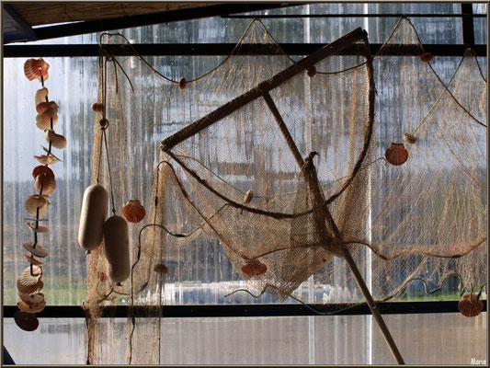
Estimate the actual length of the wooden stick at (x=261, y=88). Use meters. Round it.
Approximately 0.83 m.
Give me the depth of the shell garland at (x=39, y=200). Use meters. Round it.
I'd say 2.74 m.
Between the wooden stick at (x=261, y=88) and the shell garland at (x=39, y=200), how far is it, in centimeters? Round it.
Best guess: 89 cm.
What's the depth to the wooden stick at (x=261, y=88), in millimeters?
2749 mm from the camera.
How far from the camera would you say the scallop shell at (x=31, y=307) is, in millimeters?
The camera is 2732 mm from the scallop shell at (x=31, y=307).
